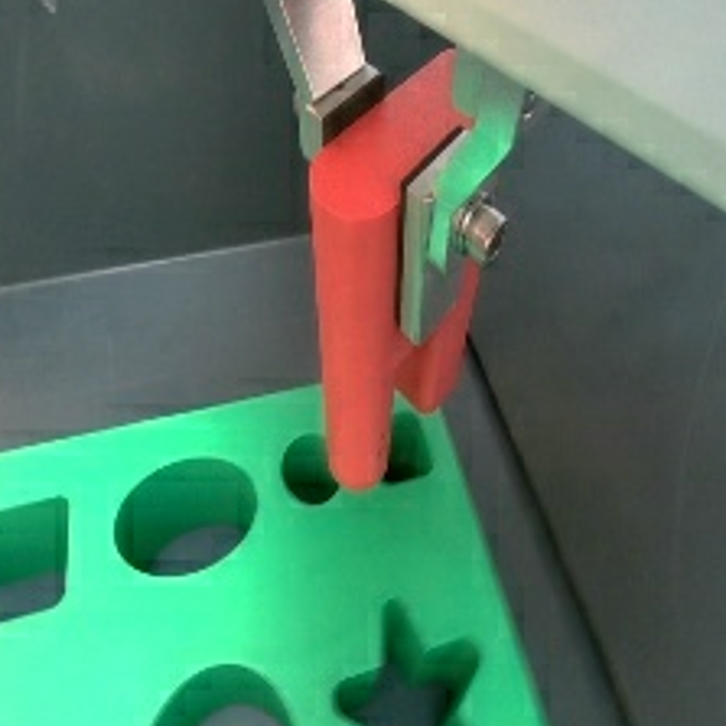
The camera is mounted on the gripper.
- distance from camera to the spot at pixel (447, 564)? Tell me briefly.
- Approximately 20.6 cm.
- Quick one: depth of the spot at pixel (14, 421)? Tell me briefly.
- Approximately 27.0 cm.
- Could you estimate how far the spot at pixel (698, 255) is from the camera? Tell me briefly.
- It's about 24.5 cm away.
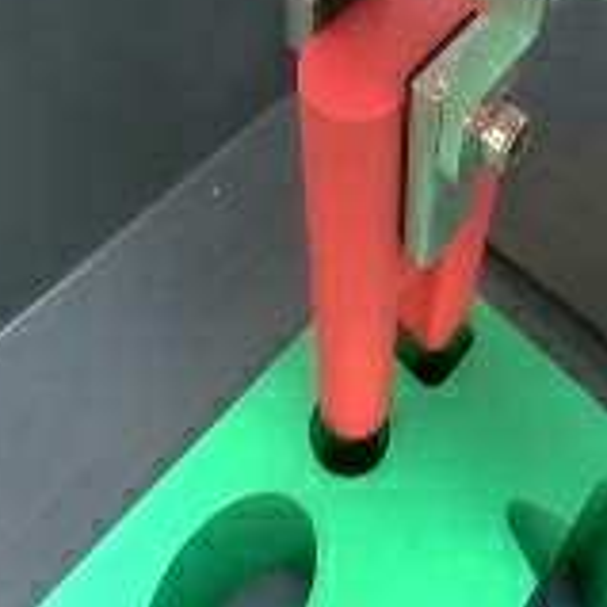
- distance from camera to the spot at pixel (303, 532)? Tell me briefly.
- Approximately 19.8 cm.
- Quick one: depth of the spot at pixel (547, 200)? Tell me briefly.
- Approximately 26.8 cm.
- Could you estimate how far the spot at pixel (32, 108) is from the camera? Tell me briefly.
- It's about 26.8 cm away.
